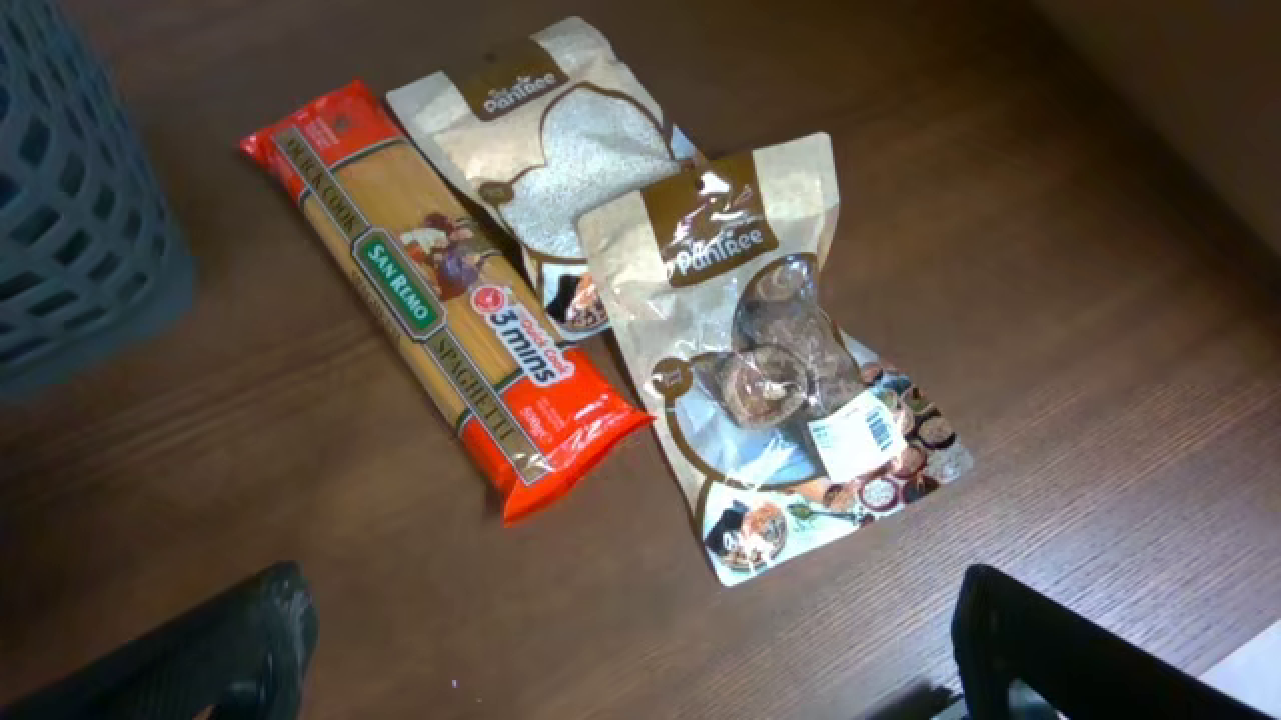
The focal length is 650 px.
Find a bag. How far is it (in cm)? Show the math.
Location: (807, 439)
Endpoints: (690, 171), (850, 533)
Size in pixels = √((850 - 690)² + (533 - 171)²) = 396 px
Physical size ≈ 22.6 cm
Depth = focal length × physical size / size in pixels = 650 × 22.6 / 396 = 37.1 cm
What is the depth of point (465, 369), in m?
0.362
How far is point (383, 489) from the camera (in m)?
0.372
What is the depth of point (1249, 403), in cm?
39.9
